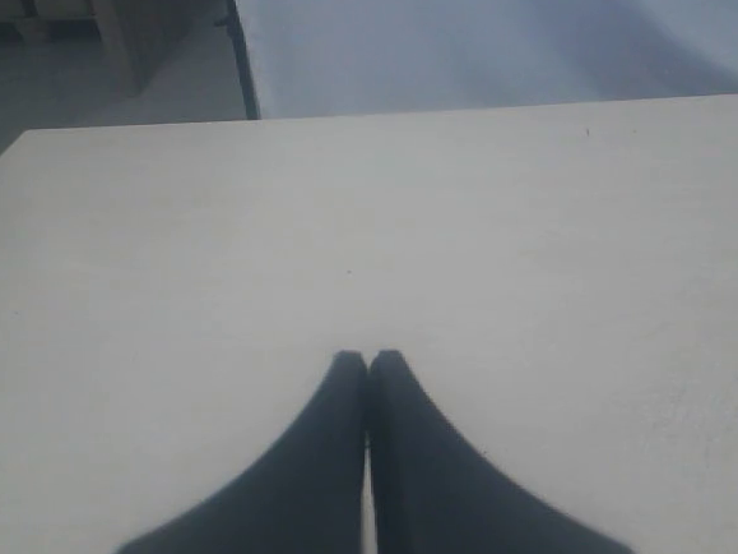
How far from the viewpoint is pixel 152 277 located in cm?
44.9

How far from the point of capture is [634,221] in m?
0.470

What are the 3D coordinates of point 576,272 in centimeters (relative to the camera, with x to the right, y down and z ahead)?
(14.0, -0.3, 42.5)

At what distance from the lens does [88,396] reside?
1.198ft

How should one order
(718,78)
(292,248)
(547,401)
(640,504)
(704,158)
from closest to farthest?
1. (640,504)
2. (547,401)
3. (292,248)
4. (704,158)
5. (718,78)

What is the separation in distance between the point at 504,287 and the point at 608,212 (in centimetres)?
12.9

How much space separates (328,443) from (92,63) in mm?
3086

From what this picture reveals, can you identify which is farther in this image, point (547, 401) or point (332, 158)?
point (332, 158)

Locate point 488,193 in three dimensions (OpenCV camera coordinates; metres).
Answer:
(0.099, -0.069, 0.515)

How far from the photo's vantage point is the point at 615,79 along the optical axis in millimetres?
875

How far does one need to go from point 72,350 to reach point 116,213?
0.162 m

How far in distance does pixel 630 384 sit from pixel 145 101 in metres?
2.412

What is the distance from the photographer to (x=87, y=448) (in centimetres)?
33.7

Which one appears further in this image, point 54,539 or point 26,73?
point 26,73

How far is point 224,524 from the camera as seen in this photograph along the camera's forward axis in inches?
2.47

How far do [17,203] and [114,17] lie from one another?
2.189 metres

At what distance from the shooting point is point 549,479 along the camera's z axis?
11.95 inches

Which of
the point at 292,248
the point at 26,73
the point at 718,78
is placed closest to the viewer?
the point at 292,248

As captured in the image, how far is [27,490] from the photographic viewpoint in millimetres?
320

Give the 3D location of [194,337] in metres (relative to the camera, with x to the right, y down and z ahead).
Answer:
(-0.109, 0.038, 0.398)

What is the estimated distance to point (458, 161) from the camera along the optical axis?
1.842 feet

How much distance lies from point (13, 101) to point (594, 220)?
8.572 ft
